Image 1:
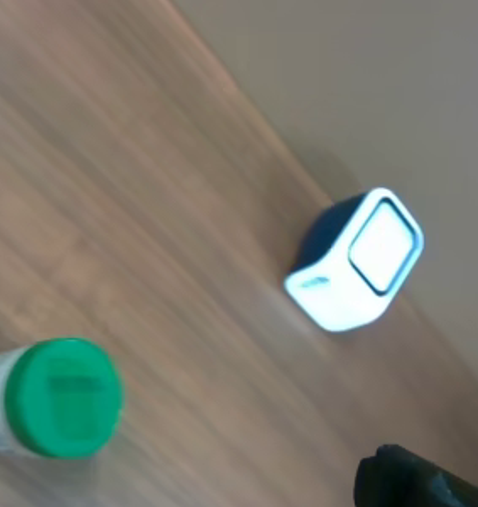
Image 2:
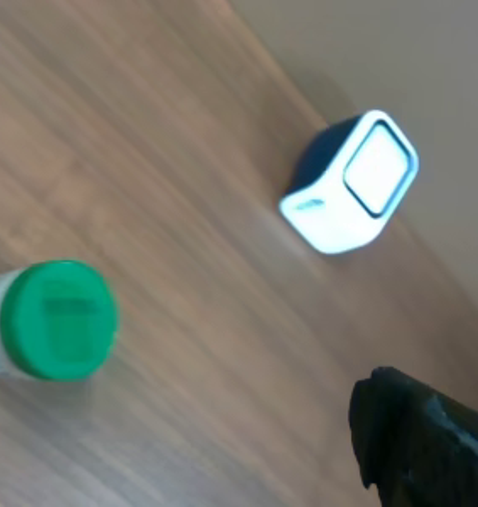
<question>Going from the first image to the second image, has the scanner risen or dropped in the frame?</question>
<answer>risen</answer>
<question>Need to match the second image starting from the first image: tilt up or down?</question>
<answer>down</answer>
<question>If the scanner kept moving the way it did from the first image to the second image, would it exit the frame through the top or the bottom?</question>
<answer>the top</answer>
